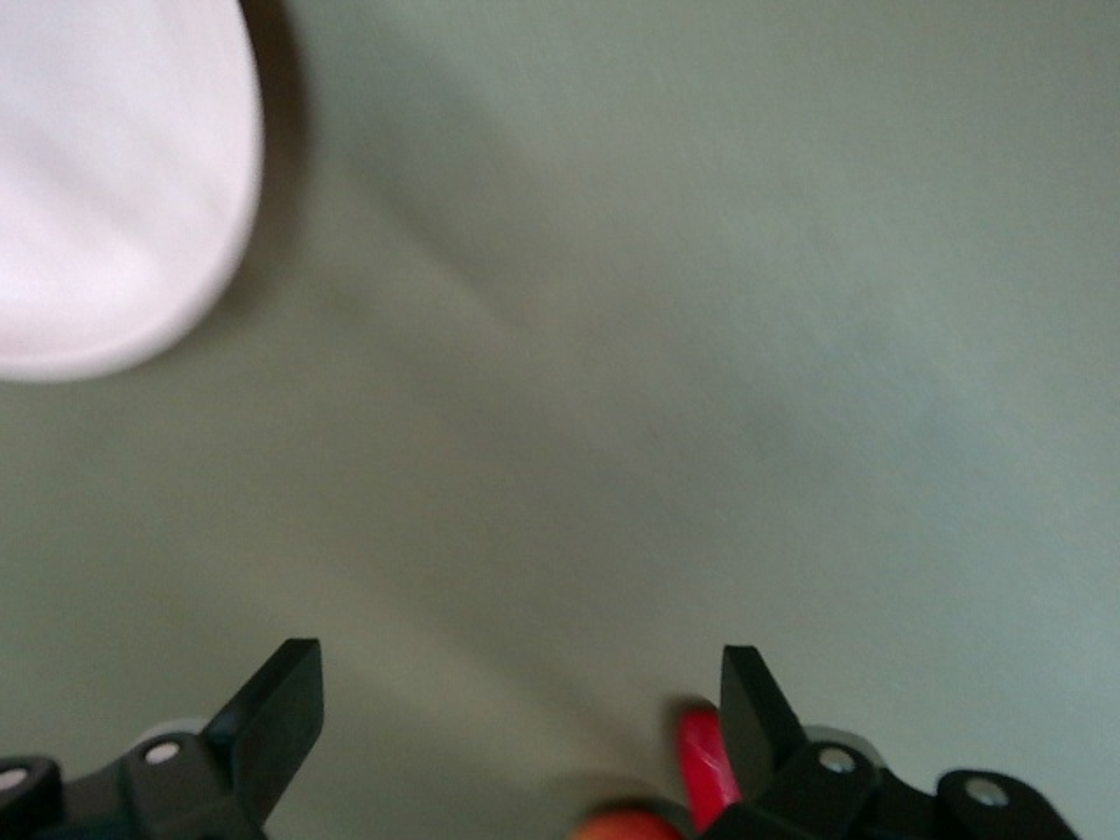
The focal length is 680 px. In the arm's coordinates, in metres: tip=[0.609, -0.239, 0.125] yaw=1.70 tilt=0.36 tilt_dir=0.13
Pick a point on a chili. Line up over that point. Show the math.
Chili: at (704, 762)
Going straight down, the gripper lands at: (538, 443)
Gap right in the image ≈ 0.077 m
Gap up in the image ≈ -0.170 m
Image right, in the arm's axes = (cos(yaw), sin(yaw)) = (cos(1.70), sin(1.70)) = (-0.129, 0.992)
Image up, in the arm's axes = (-sin(yaw), cos(yaw)) = (-0.992, -0.129)
Move = gap right · image right + gap up · image up = 0.077 · (-0.129, 0.992) + (-0.170) · (-0.992, -0.129) = (0.159, 0.098) m
Goal = tip + move = (0.609, -0.239) + (0.159, 0.098) = (0.768, -0.141) m
Distance to move = √(0.159² + 0.098²) = 0.187 m
Lined up to begin with (within 0.02 m)? 0.187 ≥ 0.02, so no
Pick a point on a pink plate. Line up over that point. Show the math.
Pink plate: at (105, 175)
Going straight down, the gripper lands at: (538, 443)
Gap right in the image ≈ -0.141 m
Gap up in the image ≈ 0.108 m
Image right, in the arm's axes = (cos(yaw), sin(yaw)) = (cos(1.70), sin(1.70)) = (-0.129, 0.992)
Image up, in the arm's axes = (-sin(yaw), cos(yaw)) = (-0.992, -0.129)
Move = gap right · image right + gap up · image up = -0.141 · (-0.129, 0.992) + 0.108 · (-0.992, -0.129) = (-0.089, -0.154) m
Goal = tip + move = (0.609, -0.239) + (-0.089, -0.154) = (0.520, -0.393) m
Distance to move = √((-0.089)² + (-0.154)²) = 0.178 m
Lined up to begin with (within 0.02 m)? 0.178 ≥ 0.02, so no
